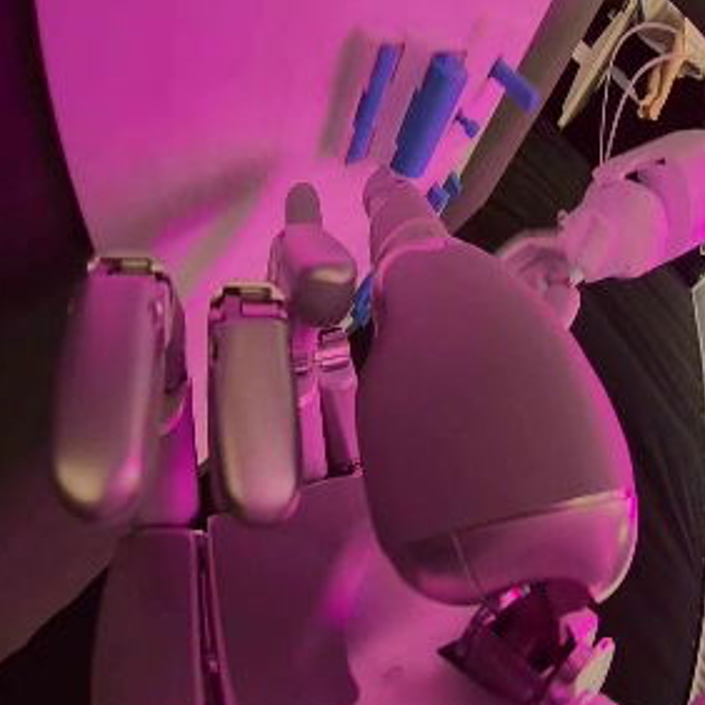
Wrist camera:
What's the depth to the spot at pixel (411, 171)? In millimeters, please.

182 millimeters, roughly.

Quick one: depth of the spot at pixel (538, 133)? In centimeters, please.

Approximately 184.2 centimeters.

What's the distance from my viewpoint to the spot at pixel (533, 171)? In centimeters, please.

Depth: 169.4 centimeters.

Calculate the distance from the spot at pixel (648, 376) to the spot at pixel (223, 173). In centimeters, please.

approx 199.7 centimeters

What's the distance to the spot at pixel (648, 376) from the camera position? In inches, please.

Close to 52.5 inches.

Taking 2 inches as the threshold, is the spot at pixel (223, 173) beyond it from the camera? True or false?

True.

